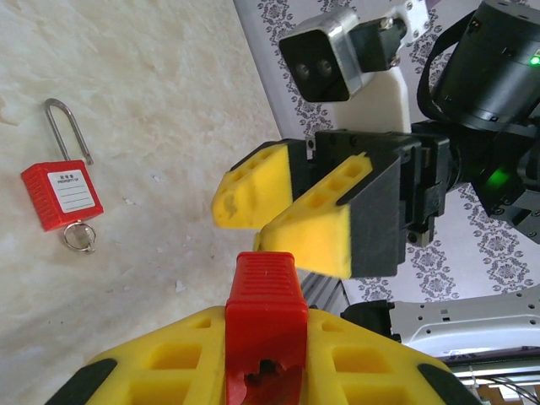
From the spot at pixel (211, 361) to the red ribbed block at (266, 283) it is 31 mm.
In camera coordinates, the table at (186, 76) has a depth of 474 mm.
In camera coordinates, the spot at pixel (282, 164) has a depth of 205 mm.
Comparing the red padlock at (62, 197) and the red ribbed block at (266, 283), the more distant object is the red padlock.
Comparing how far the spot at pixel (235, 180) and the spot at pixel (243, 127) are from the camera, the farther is the spot at pixel (243, 127).
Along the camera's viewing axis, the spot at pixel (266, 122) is 694 mm out.
